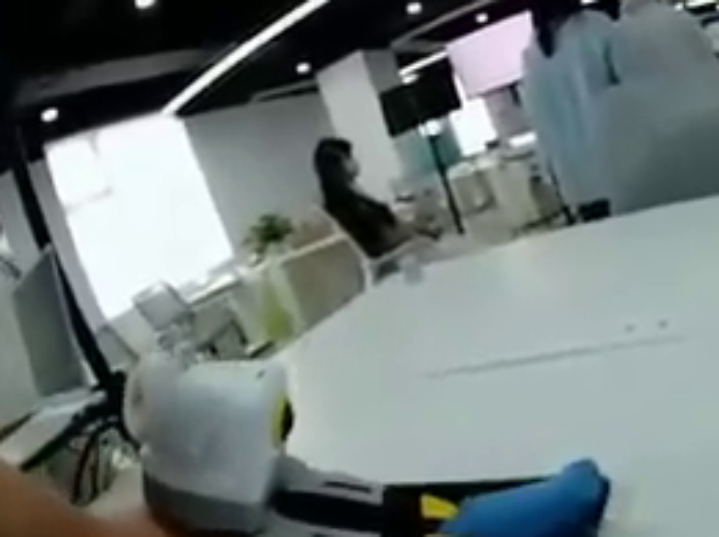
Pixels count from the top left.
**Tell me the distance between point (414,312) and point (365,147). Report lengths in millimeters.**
5330 millimeters

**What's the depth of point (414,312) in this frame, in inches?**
36.8 inches

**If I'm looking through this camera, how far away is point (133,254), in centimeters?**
513.1 centimeters

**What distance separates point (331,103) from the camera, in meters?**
6.240 meters

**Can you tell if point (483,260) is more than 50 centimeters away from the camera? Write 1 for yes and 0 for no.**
1

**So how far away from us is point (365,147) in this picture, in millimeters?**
6089 millimeters

